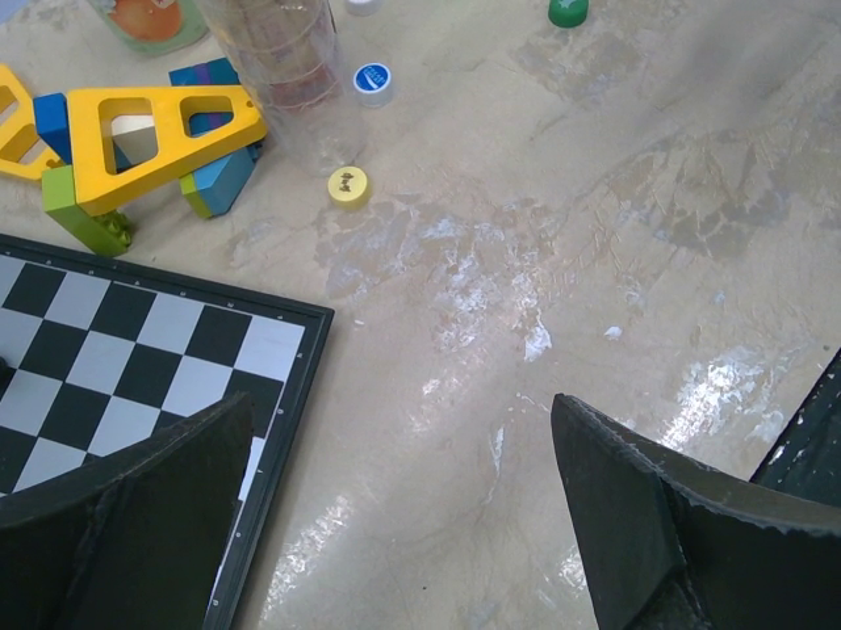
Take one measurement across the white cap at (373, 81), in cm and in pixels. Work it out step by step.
True size ≈ 3.3 cm
Edges: (373, 63), (373, 106)
Size in the image = 106 - 63 = 43 px
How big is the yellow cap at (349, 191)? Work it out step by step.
True size ≈ 3.0 cm
Edges: (344, 169), (354, 209)
Size in the image = sqrt((354 - 344)^2 + (209 - 169)^2) = 41 px
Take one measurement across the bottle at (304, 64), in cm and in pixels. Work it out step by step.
True size ≈ 5.8 cm
Edges: (251, 95), (338, 45)
Size in the image = sqrt((338 - 251)^2 + (95 - 45)^2) = 100 px
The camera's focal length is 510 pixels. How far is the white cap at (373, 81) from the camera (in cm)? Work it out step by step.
Depth = focal length * true size / size in the image = 510 * 3.3 / 43 = 39.1 cm
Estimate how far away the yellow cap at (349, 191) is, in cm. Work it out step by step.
Depth = focal length * true size / size in the image = 510 * 3.0 / 41 = 37.3 cm
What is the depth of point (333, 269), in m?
0.35
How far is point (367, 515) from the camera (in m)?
0.30
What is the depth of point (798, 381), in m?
0.30
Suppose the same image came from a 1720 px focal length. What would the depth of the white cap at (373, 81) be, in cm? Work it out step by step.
Depth = focal length * true size / size in the image = 1720 * 3.3 / 43 = 132.0 cm
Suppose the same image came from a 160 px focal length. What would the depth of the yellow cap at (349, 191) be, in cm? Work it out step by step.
Depth = focal length * true size / size in the image = 160 * 3.0 / 41 = 11.7 cm
